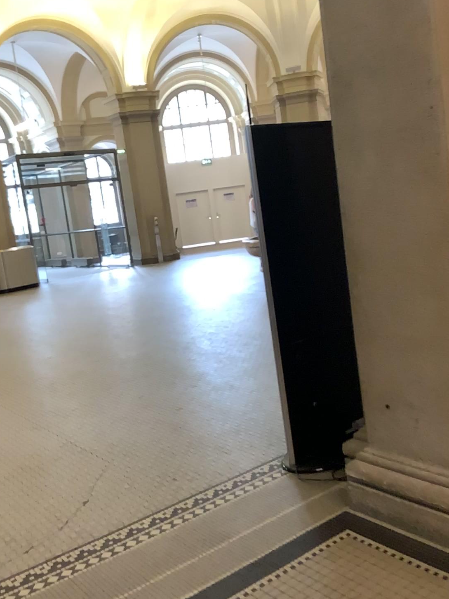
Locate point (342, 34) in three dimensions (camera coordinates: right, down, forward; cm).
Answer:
(48, -107, 265)

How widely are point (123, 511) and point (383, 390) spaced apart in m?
1.44

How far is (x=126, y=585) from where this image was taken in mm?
2670

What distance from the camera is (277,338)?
3.41m

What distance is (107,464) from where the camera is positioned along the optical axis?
13.0ft

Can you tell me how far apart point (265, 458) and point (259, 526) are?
778 mm

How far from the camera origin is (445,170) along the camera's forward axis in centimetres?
241

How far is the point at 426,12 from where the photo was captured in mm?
2322

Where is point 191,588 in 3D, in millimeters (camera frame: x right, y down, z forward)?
(-128, 1113, 2577)

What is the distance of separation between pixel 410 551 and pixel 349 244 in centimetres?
126

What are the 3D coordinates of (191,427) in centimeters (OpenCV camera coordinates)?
(-22, 85, 441)

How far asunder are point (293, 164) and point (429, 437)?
1.51 metres

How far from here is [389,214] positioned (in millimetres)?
2642

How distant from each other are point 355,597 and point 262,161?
2022mm

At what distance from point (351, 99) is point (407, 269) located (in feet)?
2.38

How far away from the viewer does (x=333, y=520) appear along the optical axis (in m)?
2.96

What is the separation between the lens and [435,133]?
94.3 inches

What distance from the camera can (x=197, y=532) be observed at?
3019 millimetres
